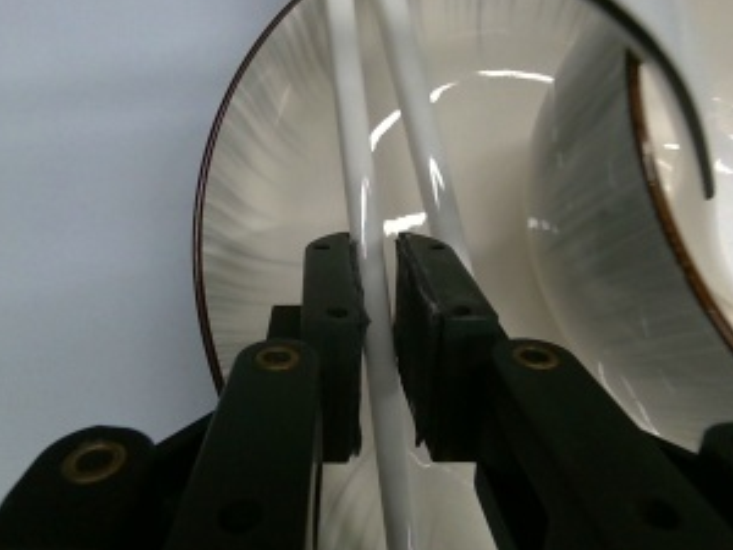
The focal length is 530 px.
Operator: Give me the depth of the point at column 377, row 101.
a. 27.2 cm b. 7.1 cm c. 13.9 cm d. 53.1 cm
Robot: c
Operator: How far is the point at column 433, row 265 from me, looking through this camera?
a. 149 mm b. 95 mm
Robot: b
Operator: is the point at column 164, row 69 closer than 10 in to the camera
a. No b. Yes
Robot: b
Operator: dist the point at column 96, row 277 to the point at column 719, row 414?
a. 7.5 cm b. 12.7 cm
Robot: b
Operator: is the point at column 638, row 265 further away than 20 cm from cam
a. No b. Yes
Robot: a
